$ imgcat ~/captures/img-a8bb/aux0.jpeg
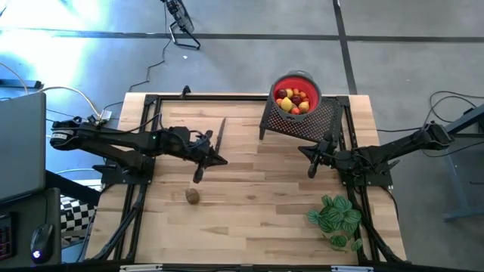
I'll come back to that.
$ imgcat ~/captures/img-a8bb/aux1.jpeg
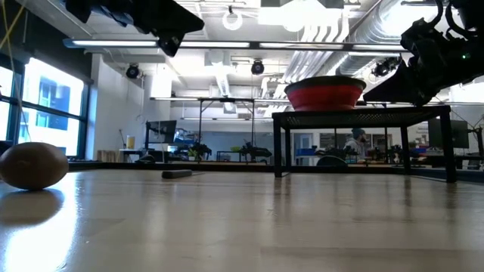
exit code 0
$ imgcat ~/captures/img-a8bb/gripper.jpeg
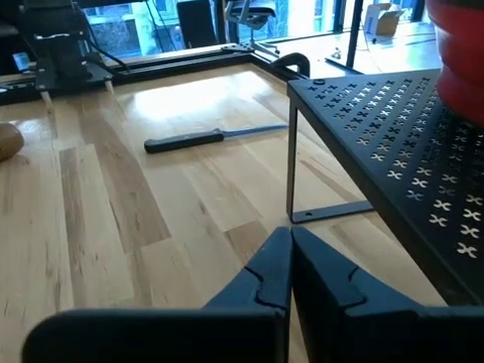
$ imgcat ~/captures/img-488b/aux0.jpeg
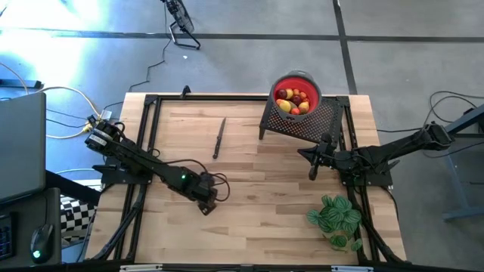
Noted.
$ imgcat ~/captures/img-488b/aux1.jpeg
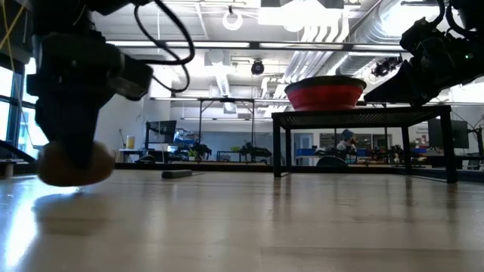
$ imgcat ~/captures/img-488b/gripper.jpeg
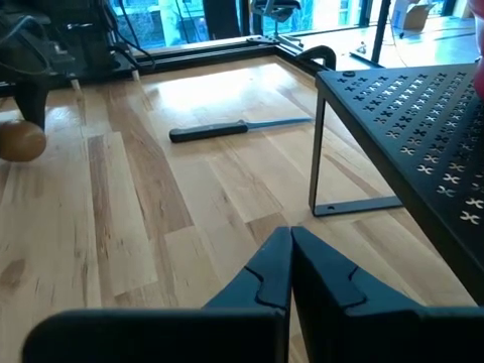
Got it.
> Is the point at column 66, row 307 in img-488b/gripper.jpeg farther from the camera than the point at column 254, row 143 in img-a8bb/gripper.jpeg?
No
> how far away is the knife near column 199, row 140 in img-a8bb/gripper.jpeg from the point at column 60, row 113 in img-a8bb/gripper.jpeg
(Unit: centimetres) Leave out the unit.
27.2
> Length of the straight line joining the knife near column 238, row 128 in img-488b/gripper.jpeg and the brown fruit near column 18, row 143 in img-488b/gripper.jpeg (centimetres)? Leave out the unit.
26.3
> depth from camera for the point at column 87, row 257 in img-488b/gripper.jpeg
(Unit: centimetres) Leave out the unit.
29.3
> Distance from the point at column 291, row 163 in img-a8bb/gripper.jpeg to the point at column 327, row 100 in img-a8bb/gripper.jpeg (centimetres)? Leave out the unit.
7.5
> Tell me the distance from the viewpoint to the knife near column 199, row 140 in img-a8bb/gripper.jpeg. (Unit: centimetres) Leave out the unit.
45.4
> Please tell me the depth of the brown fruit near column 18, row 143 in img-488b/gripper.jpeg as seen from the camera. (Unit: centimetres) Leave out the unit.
39.2
